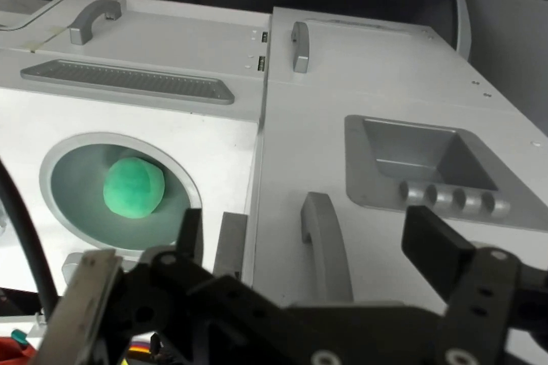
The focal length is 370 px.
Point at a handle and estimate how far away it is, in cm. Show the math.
Pixel: (320, 224)
Edges: (313, 251), (344, 243)
Size in pixels = √((344 - 313)² + (251 - 243)²) = 32 px
Actual size ≈ 1.5 cm
Depth = focal length · actual size / size in pixels = 370 · 1.5 / 32 = 17.3 cm
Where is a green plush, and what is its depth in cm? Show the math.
Pixel: (133, 185)
Edges: (106, 176), (161, 200)
Size in pixels = √((161 - 106)² + (200 - 176)²) = 60 px
Actual size ≈ 6.1 cm
Depth = focal length · actual size / size in pixels = 370 · 6.1 / 60 = 37.6 cm
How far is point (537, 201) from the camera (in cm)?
25.4
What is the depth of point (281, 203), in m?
0.23
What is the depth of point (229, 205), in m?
0.36
